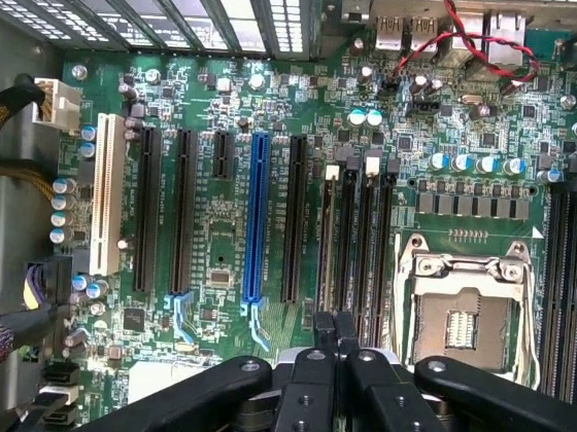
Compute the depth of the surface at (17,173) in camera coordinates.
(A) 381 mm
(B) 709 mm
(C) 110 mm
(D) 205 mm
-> (D)
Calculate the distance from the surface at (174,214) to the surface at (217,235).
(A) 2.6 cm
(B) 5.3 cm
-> (A)
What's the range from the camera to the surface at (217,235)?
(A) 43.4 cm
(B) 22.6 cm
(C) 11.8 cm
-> (B)
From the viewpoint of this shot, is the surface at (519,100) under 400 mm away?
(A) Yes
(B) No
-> (A)
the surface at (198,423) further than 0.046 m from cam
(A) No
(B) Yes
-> (B)
